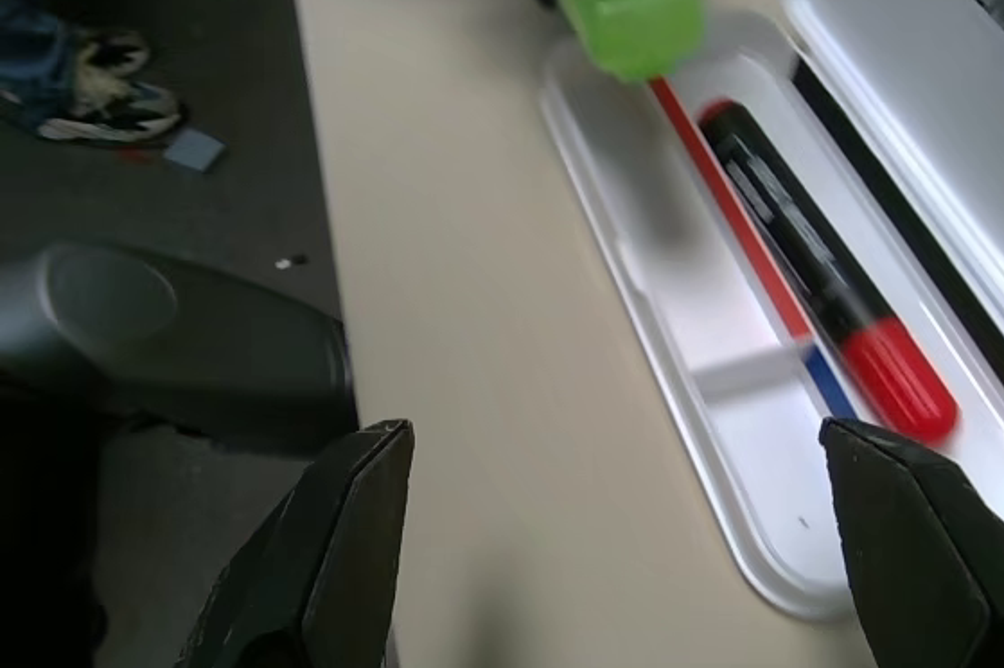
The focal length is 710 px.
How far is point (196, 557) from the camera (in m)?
0.927
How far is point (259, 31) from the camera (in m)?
1.424
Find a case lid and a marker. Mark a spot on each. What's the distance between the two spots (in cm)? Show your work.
Case lid: at (995, 88), depth: about 17.7 cm
Marker: at (900, 385), depth: about 17.4 cm
Gap in the image plane: about 8.0 cm
Depth gap = 17.7 - 17.4 = 0.3 cm
Distance = sqrt(gap in the image plane^2 + depth gap^2) = sqrt(8.0^2 + 0.3^2) = 8.0 cm
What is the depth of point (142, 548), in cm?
93.3
